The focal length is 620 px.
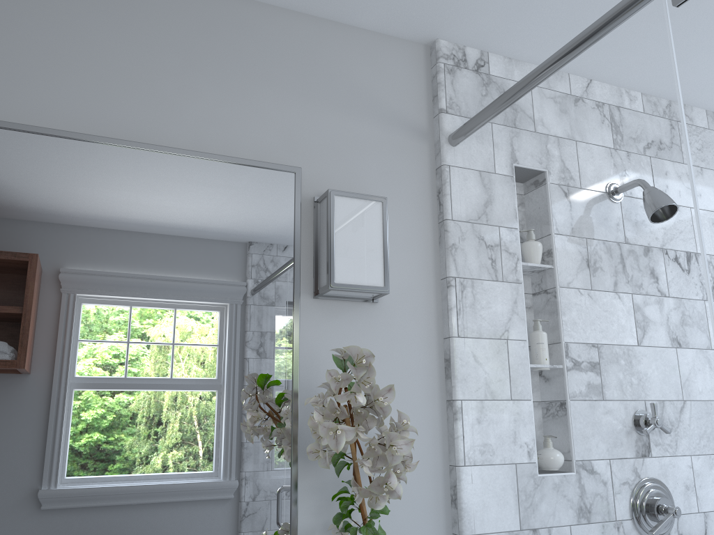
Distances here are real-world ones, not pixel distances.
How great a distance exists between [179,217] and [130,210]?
0.35 feet

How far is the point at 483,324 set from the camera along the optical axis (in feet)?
16.2

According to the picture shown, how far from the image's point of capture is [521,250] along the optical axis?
5231 mm

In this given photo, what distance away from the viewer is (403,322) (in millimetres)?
1617

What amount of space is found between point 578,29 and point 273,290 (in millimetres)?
1173

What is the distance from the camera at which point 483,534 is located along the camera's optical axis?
13.1 ft

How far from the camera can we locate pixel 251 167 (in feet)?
4.97

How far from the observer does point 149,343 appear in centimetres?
133

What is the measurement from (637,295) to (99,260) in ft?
13.7

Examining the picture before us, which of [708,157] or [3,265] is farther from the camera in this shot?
[708,157]

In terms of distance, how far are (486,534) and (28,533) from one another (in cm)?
340

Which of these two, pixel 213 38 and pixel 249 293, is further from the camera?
pixel 213 38

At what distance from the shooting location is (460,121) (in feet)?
5.89

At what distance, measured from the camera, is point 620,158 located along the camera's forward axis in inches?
201

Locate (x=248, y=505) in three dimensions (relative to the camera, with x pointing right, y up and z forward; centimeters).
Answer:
(-23, -51, 133)

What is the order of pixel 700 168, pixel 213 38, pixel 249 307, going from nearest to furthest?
pixel 249 307
pixel 213 38
pixel 700 168

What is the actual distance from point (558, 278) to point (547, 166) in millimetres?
1072

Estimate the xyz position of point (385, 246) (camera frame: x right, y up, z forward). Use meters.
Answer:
(0.07, 0.05, 1.54)

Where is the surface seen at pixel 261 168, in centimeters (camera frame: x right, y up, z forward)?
(-23, 25, 153)

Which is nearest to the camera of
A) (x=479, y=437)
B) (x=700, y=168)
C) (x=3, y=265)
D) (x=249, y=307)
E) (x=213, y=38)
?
(x=3, y=265)

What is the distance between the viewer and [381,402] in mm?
1163

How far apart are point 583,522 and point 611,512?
18cm

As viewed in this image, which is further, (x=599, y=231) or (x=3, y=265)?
(x=599, y=231)
